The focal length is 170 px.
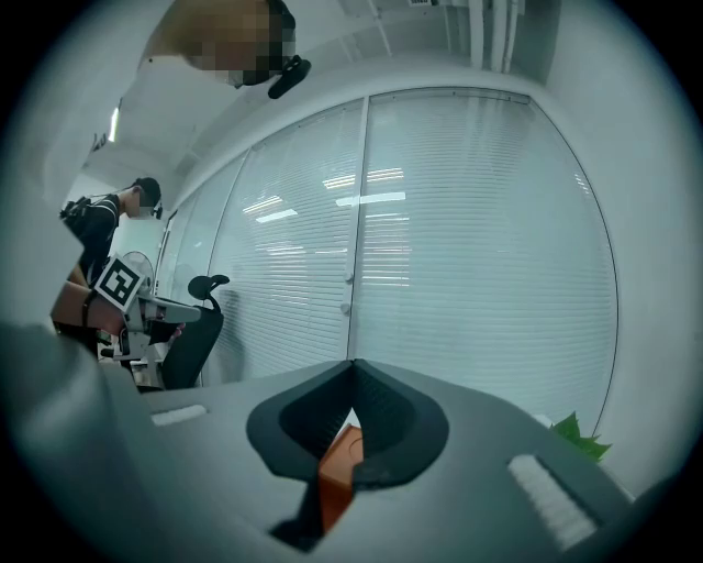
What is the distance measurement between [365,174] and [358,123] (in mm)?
393

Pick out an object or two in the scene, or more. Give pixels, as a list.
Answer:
- orange box (338,467)

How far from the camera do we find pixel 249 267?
776mm

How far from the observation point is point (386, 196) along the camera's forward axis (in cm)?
56.2

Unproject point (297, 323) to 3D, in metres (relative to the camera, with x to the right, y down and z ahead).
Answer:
(-0.218, 0.178, 0.620)

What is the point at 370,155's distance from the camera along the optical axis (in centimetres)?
61.7

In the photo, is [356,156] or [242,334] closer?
[356,156]

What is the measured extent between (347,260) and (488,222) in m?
0.48

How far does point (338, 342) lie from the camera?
1.773ft

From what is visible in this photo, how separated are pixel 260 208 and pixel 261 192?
0.12 m

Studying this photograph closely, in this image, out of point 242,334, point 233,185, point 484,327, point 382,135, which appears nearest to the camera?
point 484,327

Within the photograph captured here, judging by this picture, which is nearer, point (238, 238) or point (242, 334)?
point (242, 334)

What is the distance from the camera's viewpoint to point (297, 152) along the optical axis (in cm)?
80.6

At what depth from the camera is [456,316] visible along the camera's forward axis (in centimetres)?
42.5

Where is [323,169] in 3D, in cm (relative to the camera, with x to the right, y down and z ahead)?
(-13.8, -51.3, 69.8)

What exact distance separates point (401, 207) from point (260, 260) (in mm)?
674

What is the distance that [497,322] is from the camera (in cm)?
37.7

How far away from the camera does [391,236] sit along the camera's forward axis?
533mm
